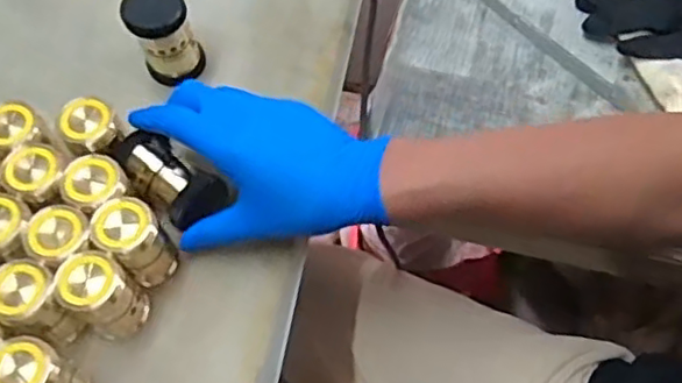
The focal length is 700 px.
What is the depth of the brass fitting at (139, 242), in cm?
46.1
